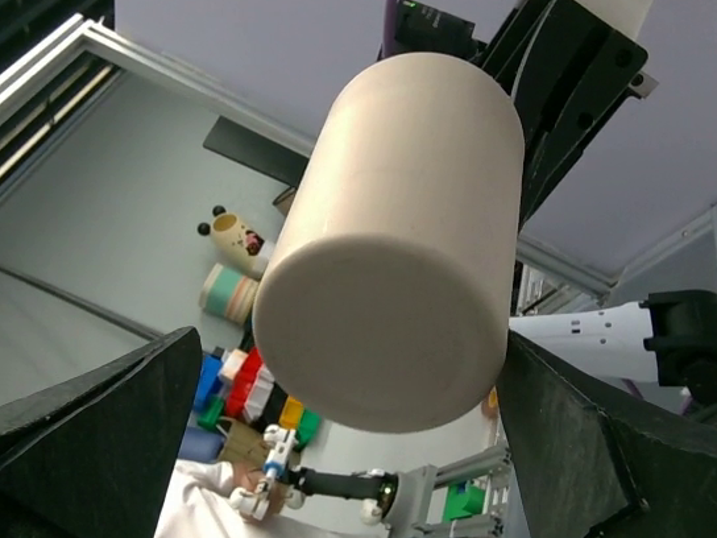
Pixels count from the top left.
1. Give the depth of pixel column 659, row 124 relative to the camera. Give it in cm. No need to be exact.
63
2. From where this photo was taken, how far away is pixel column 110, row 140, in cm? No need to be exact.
293
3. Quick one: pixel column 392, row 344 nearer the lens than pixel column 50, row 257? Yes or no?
yes
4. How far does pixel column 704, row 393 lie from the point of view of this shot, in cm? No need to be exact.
46
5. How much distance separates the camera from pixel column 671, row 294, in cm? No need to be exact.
48
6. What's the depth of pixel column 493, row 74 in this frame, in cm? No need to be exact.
26
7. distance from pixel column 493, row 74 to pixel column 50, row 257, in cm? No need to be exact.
278
